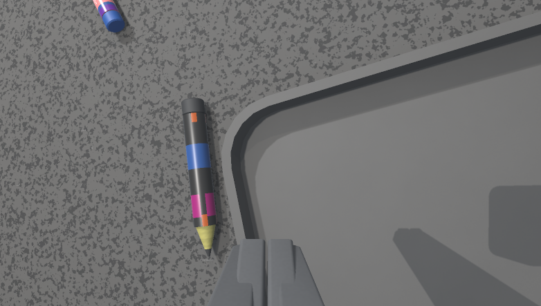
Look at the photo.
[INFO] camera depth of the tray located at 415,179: 22.7 cm.
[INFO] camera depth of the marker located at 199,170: 25.8 cm.
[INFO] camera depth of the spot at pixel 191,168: 25.9 cm.
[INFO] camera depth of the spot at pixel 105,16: 29.7 cm.
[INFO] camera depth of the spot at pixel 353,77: 22.6 cm.
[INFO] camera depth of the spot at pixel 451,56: 22.2 cm.
